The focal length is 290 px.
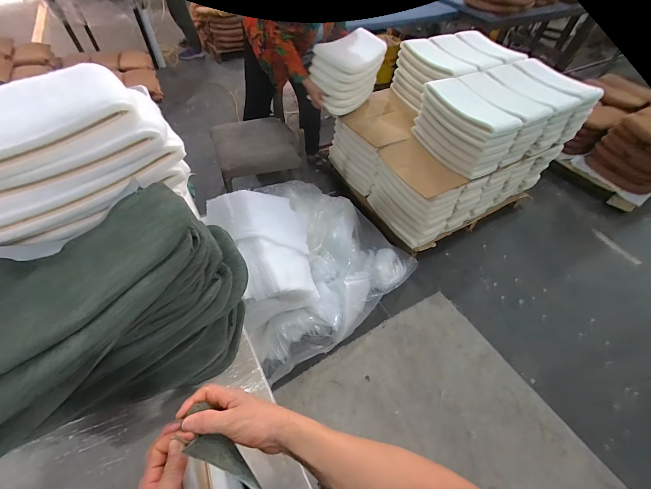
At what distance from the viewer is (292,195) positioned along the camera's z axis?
1.538m

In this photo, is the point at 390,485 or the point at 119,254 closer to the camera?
the point at 390,485

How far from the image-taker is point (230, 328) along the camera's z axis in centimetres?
64.9

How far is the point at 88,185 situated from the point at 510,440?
161.7 cm

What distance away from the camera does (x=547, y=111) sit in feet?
4.016

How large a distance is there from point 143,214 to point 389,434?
118.8 cm

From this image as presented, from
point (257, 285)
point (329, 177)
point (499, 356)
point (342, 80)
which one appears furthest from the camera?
point (329, 177)

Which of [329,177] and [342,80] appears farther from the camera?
[329,177]

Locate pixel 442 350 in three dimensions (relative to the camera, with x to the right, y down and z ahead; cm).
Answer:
(55.7, 50.3, 138.2)

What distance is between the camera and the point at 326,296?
4.448ft

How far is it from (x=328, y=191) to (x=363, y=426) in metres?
1.486

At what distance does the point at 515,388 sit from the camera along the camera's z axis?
123.7 centimetres

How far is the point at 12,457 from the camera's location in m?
0.499

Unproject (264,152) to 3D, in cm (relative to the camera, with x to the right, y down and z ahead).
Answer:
(-33.4, -50.2, 158.6)

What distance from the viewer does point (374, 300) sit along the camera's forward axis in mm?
1430

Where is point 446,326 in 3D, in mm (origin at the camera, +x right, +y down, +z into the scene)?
(599, 406, 1447)

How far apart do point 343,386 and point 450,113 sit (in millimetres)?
1325

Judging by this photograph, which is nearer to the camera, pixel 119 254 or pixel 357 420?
pixel 119 254

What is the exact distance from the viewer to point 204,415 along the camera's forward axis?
38.5 centimetres

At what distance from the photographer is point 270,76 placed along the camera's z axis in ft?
5.324

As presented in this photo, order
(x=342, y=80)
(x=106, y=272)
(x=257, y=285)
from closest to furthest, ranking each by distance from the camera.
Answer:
(x=106, y=272) → (x=257, y=285) → (x=342, y=80)

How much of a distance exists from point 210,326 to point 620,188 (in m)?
2.515
